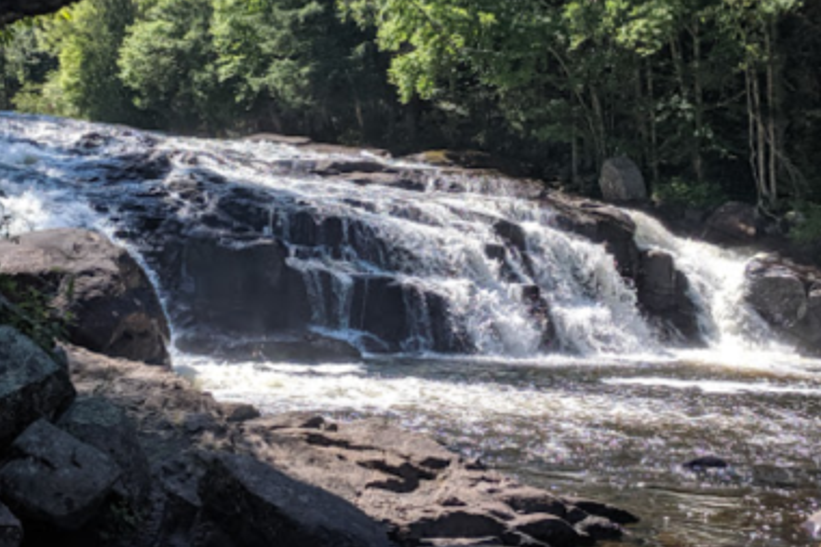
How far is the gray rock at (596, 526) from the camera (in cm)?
594.9
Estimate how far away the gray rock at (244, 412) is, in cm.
723.0
